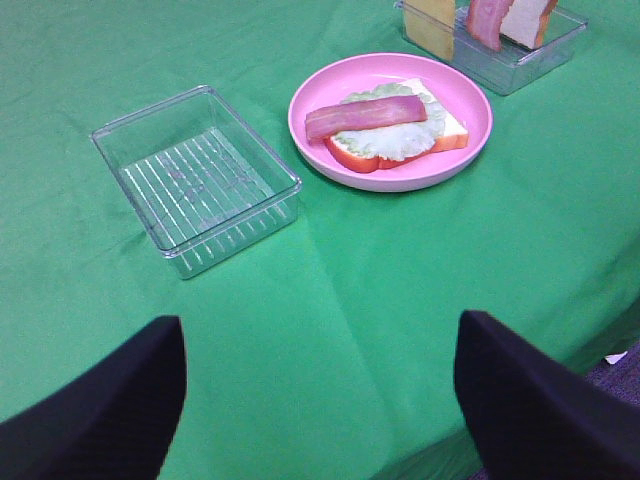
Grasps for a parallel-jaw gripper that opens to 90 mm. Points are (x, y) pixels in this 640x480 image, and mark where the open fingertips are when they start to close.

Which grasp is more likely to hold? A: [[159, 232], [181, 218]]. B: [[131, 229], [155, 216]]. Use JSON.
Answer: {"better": "B", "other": "too_narrow"}

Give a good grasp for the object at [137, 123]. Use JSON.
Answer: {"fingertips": [[220, 146], [251, 120]]}

